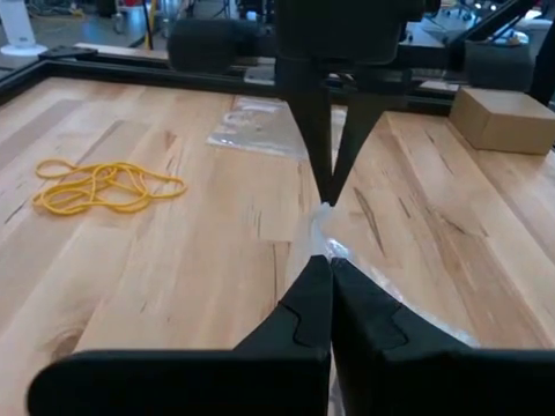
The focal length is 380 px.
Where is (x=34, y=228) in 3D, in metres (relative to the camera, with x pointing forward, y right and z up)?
(0.296, -0.188, -0.016)

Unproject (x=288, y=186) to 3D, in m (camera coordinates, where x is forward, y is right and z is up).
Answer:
(0.374, 0.011, 0.021)

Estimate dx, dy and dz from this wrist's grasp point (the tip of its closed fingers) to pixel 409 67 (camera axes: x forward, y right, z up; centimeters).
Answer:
(7.8, 5.2, 9.1)

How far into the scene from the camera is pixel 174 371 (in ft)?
0.114

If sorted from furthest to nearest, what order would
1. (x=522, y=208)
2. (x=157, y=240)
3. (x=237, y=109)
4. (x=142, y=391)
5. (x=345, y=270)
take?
1. (x=237, y=109)
2. (x=522, y=208)
3. (x=157, y=240)
4. (x=345, y=270)
5. (x=142, y=391)

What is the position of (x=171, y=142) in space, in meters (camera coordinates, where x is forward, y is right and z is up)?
(0.425, -0.117, 0.073)

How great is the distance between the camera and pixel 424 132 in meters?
0.514

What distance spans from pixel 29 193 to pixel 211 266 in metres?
0.182

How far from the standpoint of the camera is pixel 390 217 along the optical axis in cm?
34.4

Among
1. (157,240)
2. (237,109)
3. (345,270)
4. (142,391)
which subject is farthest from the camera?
(237,109)

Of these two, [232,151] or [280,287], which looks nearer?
[280,287]

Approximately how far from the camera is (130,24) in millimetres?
3518

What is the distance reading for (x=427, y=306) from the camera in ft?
0.858

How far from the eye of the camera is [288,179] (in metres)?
0.384

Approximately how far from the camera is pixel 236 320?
0.241m

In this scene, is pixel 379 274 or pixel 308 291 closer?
pixel 308 291

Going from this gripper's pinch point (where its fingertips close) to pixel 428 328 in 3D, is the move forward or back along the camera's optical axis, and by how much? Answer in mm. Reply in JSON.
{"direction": "back", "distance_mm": 45}

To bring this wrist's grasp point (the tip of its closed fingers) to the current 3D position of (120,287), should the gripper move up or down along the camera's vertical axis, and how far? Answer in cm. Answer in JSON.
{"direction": "down", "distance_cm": 3.3}

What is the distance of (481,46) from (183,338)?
0.225 meters

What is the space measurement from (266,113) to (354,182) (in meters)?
0.186

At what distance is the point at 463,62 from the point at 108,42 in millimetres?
3646

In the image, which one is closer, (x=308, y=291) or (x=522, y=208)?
(x=308, y=291)

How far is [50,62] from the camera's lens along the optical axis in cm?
54.7

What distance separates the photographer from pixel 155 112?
48.7cm

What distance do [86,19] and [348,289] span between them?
448.5 cm

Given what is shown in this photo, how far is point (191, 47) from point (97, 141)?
0.877ft

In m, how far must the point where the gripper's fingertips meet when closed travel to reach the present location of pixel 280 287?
0.163
